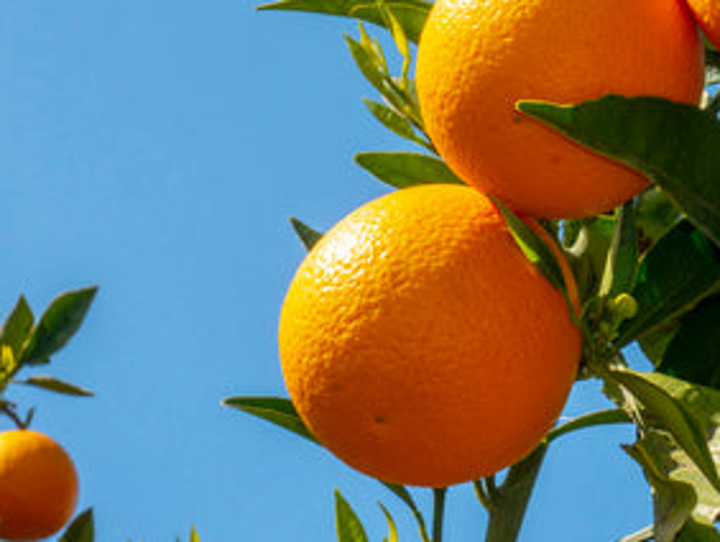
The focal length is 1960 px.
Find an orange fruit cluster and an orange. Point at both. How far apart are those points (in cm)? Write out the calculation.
Orange fruit cluster: at (575, 34), depth ≈ 49.7 cm
Orange: at (427, 341), depth ≈ 50.0 cm
Gap in the image plane ≈ 8.7 cm
Depth gap = 50.0 - 49.7 = 0.3 cm
Total distance = sqrt(gap in the image plane^2 + depth gap^2) = sqrt(8.7^2 + 0.3^2) = 8.7 cm
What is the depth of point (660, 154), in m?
0.48
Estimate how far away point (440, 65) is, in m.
0.52
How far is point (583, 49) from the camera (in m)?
0.50
